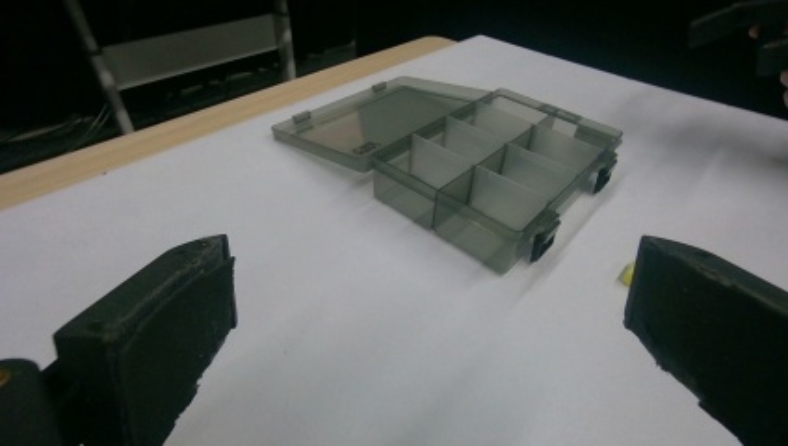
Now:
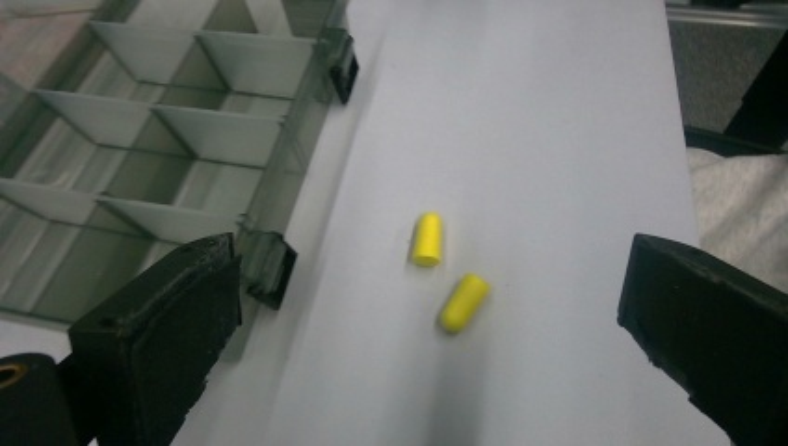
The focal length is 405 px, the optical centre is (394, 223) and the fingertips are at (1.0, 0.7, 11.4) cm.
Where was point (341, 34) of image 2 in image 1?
[613, 156]
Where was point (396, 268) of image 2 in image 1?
[609, 279]
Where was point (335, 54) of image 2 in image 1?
[605, 164]
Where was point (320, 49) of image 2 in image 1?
[602, 157]
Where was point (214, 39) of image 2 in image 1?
[542, 130]
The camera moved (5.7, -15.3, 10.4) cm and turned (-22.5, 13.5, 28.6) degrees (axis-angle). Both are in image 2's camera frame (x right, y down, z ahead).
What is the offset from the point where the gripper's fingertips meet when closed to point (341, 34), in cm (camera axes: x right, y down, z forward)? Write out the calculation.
Match in image 1: (613, 156)
Lens distortion: small
Corrected for the turn = (613, 156) rotated by (22.5, -13.5, -28.6) degrees = (430, -100)
Shift in y = -100 - 34 = -134 px
Pixels from centre = -100 - 223 = -323 px
Depth = (focal length × move down - pixels from centre × move ahead) / shift = (405 × (-15.3) - (-323) × 10.4) / (-134) = (-6196.5 - (-3359.2)) / (-134) = -2837.3 / (-134) = 21.2 cm
Right of the camera = (x - centre x) × depth / focal length = (341 - 394) × 21.2 / 405 = -2.8 cm
Down from the camera = (y - centre y) × depth / focal length = (34 - 223) × 21.2 / 405 = -9.9 cm
From the fingertips = (right, down, depth) - fingertips = (-2.8, -9.9, 21.2) - (1.0, 0.7, 11.4) = (-3.8, -10.6, 9.8) cm
Between the fingers? no
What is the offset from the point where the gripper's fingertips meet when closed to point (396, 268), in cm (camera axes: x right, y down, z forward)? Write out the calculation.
Match in image 1: (609, 279)
Lens distortion: small
Corrected for the turn = (609, 279) rotated by (22.5, -13.5, -28.6) degrees = (473, 39)
Shift in y = 39 - 268 = -229 px
Pixels from centre = 39 - 223 = -184 px
Depth = (focal length × move down - pixels from centre × move ahead) / shift = (405 × (-15.3) - (-184) × 10.4) / (-229) = (-6196.5 - (-1913.6)) / (-229) = -4282.9 / (-229) = 18.7 cm
Right of the camera = (x - centre x) × depth / focal length = (396 - 394) × 18.7 / 405 = 0.1 cm
Down from the camera = (y - centre y) × depth / focal length = (268 - 223) × 18.7 / 405 = 2.1 cm
From the fingertips = (right, down, depth) - fingertips = (0.1, 2.1, 18.7) - (1.0, 0.7, 11.4) = (-0.9, 1.4, 7.3) cm
Between the fingers? no
